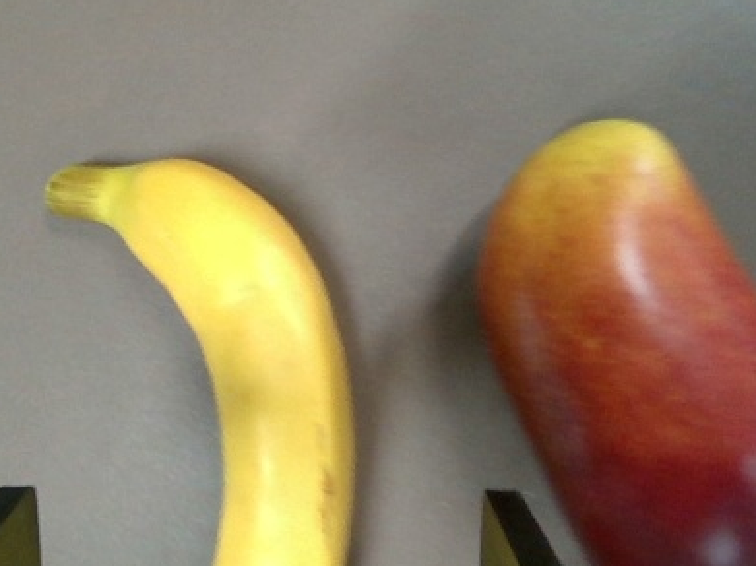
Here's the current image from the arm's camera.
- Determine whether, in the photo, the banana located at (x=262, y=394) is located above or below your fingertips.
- above
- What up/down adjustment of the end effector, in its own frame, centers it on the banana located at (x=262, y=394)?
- up: 20 millimeters
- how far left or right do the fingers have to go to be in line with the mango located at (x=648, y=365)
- right: 84 millimeters
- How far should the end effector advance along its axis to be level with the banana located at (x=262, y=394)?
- ~36 millimeters
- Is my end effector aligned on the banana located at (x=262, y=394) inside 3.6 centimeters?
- yes
